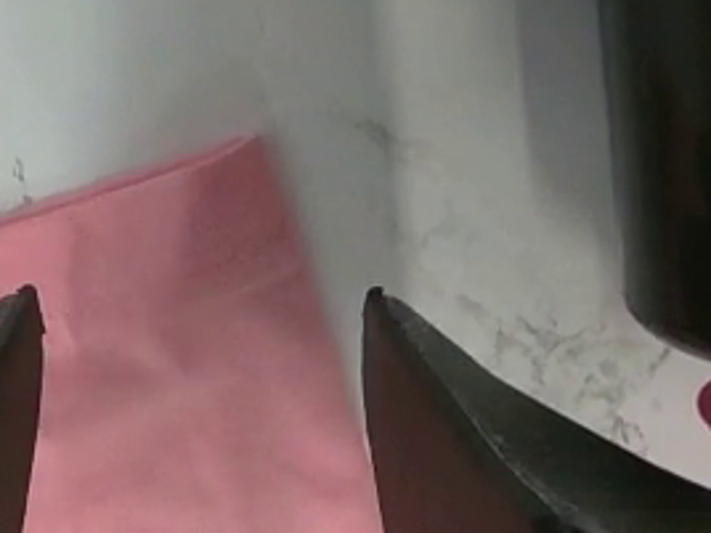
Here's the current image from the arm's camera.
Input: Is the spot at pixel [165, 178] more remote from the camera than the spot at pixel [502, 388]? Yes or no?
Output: yes
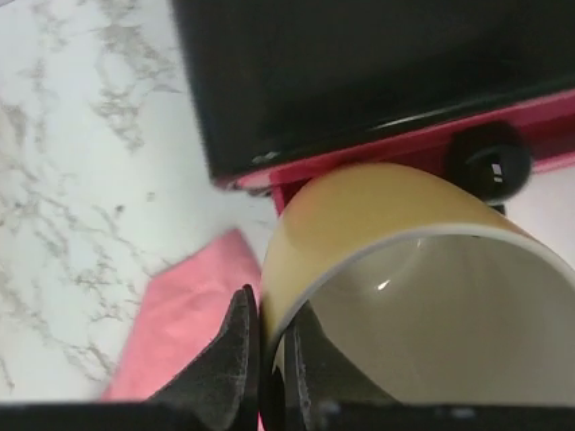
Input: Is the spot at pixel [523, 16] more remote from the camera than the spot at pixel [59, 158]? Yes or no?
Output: no
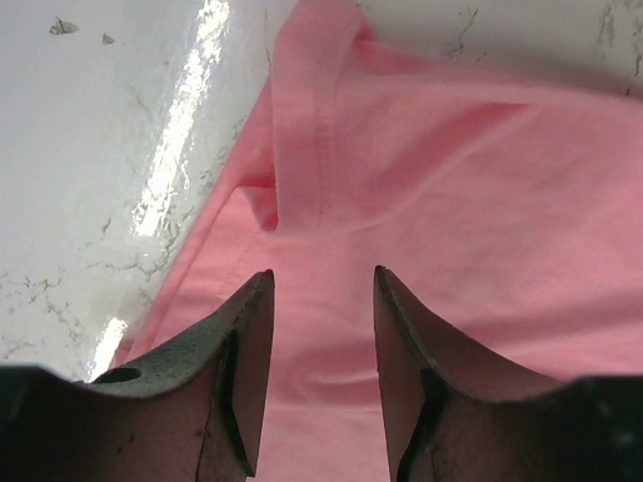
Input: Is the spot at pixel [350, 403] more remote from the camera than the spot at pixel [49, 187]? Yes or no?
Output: yes
